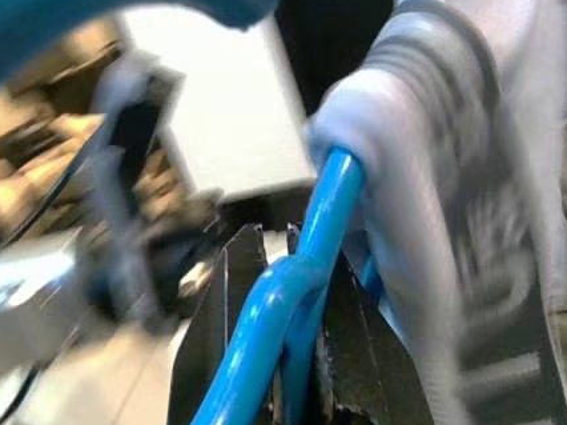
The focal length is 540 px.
Relative to the camera, point (x=13, y=265) sits at a depth of 265mm.
From the lens, point (x=33, y=27) is about 62mm away.
Along the camera's viewing axis, point (x=173, y=421) is 68mm out.
The camera depth at point (x=427, y=244) is 103mm.
